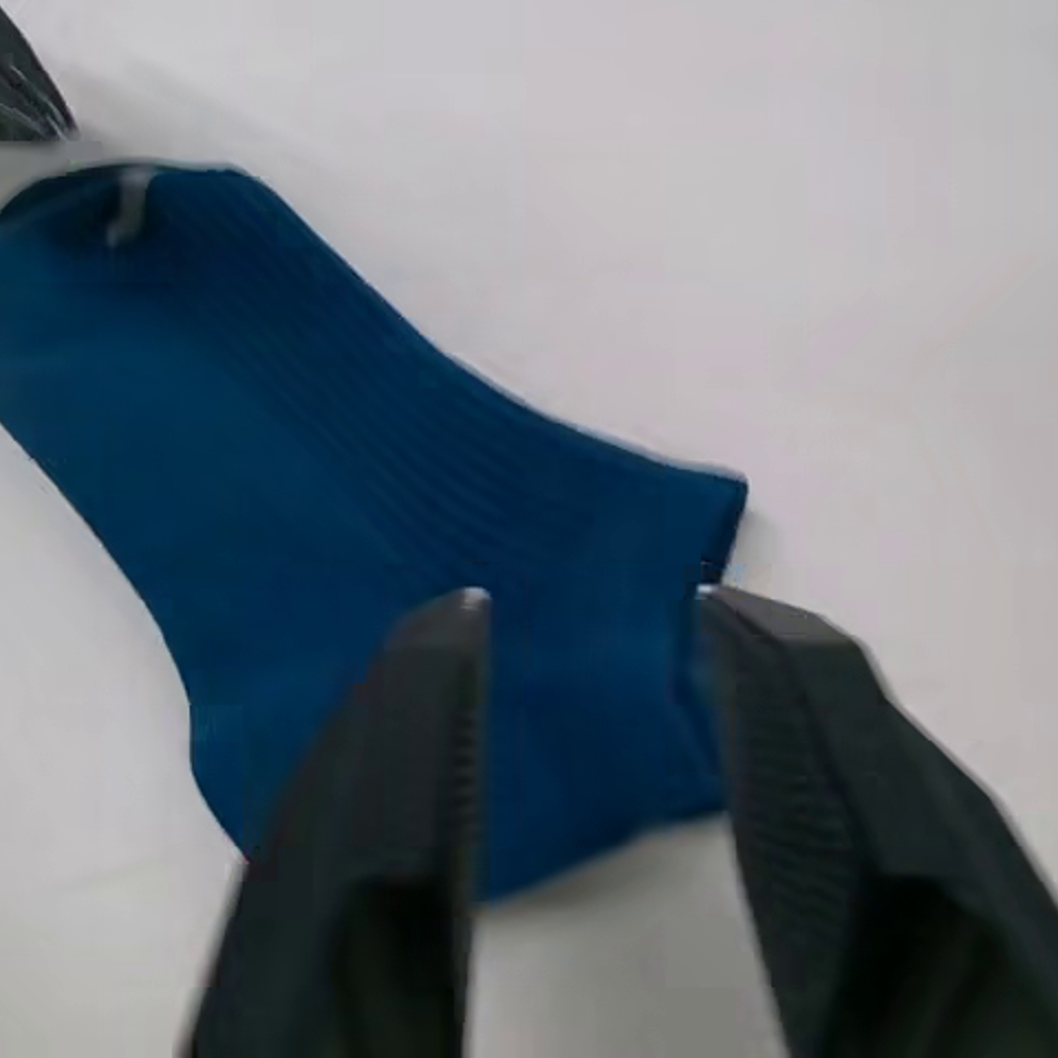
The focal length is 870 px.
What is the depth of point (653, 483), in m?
0.161
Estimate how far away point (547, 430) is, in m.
0.164
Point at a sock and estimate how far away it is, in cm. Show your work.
Location: (287, 468)
Edge pixels: (191, 755), (439, 354)
Apparent size = √((439 - 191)² + (755 - 354)²) = 471 px
Actual size ≈ 8.7 cm
Depth = focal length × actual size / apparent size = 870 × 8.7 / 471 = 16.1 cm
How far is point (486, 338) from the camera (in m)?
0.194
